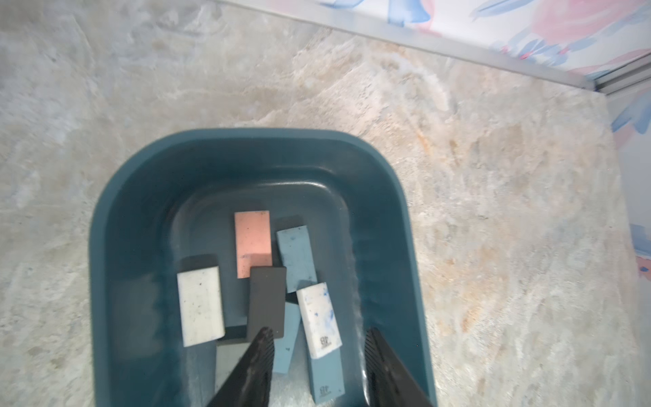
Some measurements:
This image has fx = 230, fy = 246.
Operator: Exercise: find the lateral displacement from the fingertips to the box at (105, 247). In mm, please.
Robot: 92mm left.
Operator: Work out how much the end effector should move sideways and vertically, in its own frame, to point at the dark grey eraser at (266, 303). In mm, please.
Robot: 37mm left / 36mm down.
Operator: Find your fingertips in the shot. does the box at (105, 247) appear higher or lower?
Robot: Higher.
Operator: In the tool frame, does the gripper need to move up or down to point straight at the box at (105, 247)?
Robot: Up.
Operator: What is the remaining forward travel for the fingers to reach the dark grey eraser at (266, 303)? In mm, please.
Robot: 48mm.
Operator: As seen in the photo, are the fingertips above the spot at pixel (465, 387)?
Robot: Yes.
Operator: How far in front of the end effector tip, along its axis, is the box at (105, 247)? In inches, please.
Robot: 0.7in.
